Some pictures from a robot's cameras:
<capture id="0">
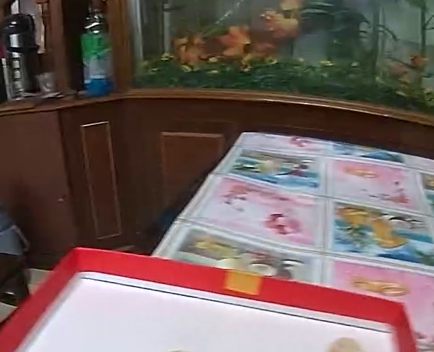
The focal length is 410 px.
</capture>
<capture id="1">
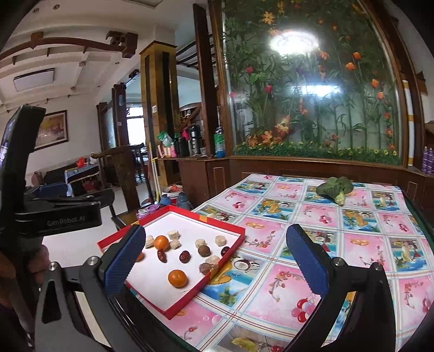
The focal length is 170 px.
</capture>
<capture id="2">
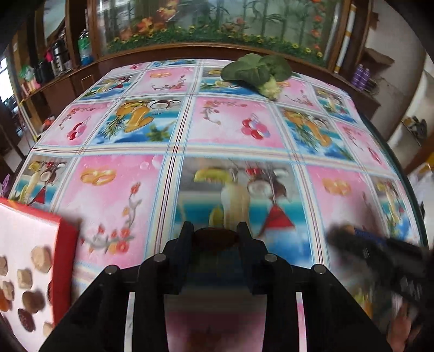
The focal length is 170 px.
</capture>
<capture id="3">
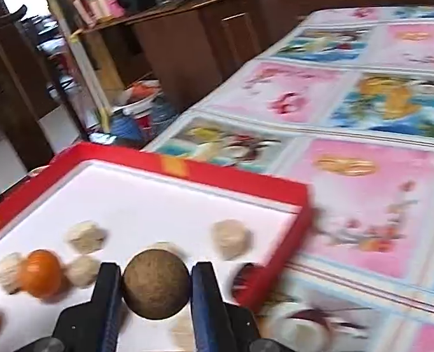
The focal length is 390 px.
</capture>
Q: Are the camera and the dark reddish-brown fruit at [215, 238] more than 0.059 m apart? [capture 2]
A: yep
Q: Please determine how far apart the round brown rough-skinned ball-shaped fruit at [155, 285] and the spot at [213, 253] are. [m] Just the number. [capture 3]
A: 0.14
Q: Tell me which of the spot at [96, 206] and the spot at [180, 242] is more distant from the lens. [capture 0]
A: spot at [96, 206]
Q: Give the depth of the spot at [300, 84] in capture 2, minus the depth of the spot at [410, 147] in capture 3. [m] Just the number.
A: 0.04
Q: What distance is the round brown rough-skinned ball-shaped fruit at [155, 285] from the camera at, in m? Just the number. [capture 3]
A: 0.11
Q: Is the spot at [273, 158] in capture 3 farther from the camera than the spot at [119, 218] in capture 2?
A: yep
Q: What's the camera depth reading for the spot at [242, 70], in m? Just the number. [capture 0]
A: 1.39
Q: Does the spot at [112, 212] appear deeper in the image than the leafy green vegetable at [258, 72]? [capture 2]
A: nope
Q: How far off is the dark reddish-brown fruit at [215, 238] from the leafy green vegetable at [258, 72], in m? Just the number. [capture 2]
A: 0.29
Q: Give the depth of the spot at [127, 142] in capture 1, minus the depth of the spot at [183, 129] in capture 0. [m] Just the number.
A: 1.82
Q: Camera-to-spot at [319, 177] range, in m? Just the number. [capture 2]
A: 0.17
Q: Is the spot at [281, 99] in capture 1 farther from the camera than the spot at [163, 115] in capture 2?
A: yep
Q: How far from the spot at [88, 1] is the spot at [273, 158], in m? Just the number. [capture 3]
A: 1.81
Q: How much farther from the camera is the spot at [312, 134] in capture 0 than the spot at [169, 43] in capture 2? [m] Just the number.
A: 0.59
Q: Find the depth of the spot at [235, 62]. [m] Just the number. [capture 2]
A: 0.26
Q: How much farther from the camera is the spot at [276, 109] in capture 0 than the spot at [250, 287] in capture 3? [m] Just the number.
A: 1.14
